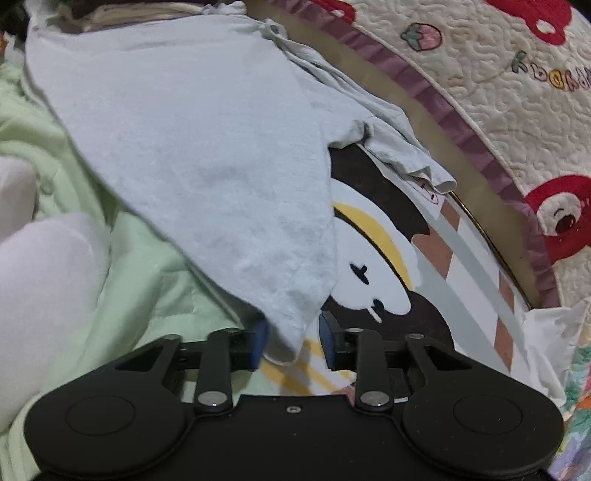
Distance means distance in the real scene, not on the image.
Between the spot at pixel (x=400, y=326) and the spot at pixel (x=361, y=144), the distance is 25.9 cm.
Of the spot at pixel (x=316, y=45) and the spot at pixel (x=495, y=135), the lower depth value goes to the spot at pixel (x=495, y=135).
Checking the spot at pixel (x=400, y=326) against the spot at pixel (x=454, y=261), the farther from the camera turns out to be the spot at pixel (x=454, y=261).
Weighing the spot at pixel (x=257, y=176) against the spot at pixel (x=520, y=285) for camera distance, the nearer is the spot at pixel (x=257, y=176).
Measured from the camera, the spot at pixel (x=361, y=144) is 36.0 cm away.
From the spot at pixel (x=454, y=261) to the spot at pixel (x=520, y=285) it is 29.7 cm.
